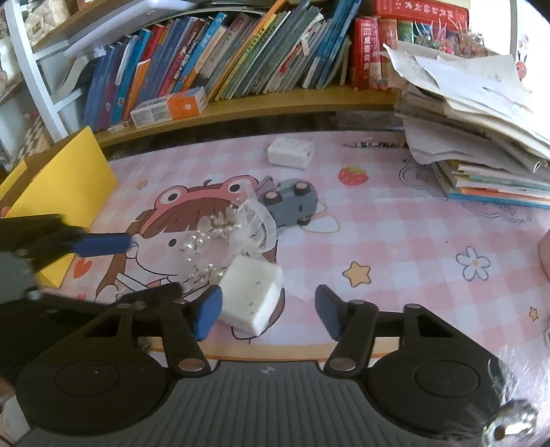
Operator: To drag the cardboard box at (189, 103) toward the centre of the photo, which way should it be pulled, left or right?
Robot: Right
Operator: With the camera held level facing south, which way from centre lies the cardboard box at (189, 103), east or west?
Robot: East
